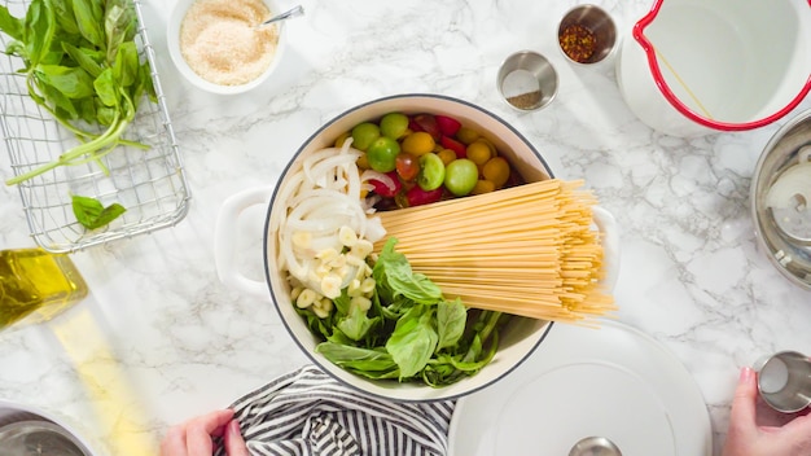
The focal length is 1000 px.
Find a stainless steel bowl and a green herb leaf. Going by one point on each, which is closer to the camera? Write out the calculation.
Stainless steel bowl: pixel (766, 216), depth ≈ 104.7 cm
Green herb leaf: pixel (359, 359), depth ≈ 88.4 cm
Compare the depths: 88.4 < 104.7
Closer to the camera: green herb leaf
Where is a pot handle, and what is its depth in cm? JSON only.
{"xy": [229, 241], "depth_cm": 88.1}
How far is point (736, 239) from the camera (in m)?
1.064
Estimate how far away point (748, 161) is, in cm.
106.2
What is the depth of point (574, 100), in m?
1.045
